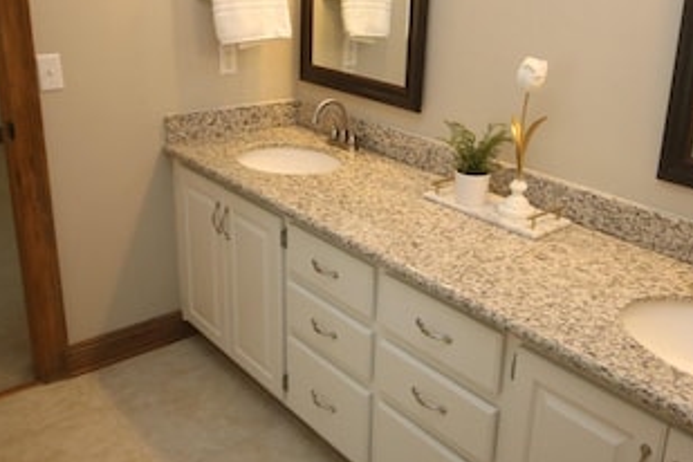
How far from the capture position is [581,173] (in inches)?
70.2

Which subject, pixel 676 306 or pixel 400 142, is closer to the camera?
pixel 676 306

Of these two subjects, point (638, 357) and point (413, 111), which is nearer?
point (638, 357)

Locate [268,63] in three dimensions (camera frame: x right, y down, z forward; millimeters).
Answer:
(-294, -645, 2617)

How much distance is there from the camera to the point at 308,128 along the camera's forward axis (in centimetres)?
270

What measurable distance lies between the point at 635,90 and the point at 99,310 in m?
1.95

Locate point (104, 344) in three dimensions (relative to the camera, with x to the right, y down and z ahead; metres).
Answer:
(-0.86, 0.40, 2.60)

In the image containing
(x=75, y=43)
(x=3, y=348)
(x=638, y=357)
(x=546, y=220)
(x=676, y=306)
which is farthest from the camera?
(x=3, y=348)

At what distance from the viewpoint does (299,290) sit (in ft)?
6.59

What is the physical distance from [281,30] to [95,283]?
1.10 metres

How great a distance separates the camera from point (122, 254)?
2.55m

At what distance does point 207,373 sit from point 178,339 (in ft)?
0.84

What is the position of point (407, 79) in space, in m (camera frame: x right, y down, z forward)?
(0.20, -0.50, 2.20)

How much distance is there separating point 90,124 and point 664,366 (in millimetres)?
1887

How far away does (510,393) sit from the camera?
1.43 m

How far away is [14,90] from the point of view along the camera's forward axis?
6.99 feet

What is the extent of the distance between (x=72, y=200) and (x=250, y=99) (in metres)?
0.71

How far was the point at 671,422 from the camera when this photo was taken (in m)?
1.13

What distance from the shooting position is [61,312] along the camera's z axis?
247 cm

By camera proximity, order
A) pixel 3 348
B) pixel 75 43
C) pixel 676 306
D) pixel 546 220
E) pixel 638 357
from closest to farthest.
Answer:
1. pixel 638 357
2. pixel 676 306
3. pixel 546 220
4. pixel 75 43
5. pixel 3 348

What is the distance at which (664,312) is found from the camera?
145cm

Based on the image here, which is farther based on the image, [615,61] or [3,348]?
[3,348]

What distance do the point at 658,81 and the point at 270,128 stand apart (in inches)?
60.2
